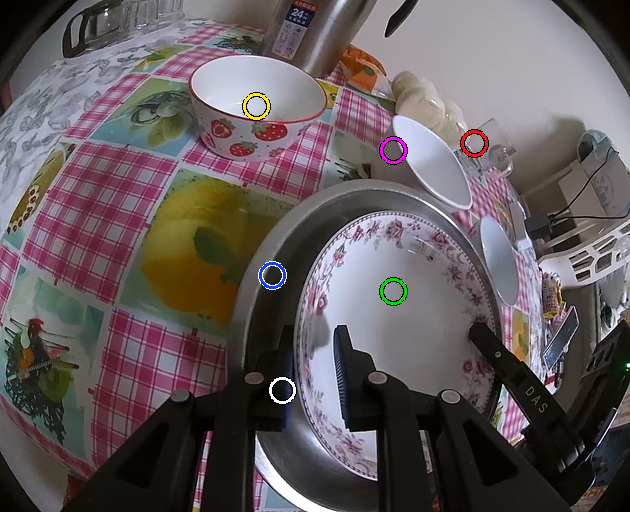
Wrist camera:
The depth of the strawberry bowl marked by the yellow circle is 201 millimeters.
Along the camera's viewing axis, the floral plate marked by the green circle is 180 millimeters out.
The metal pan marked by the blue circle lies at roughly 116 millimeters from the camera.
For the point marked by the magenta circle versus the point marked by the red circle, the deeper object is the point marked by the red circle.
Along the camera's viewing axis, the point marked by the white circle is 75 millimeters out.
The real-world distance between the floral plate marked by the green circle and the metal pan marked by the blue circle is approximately 105 millimeters.
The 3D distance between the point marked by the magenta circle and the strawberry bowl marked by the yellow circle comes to 144 millimeters.
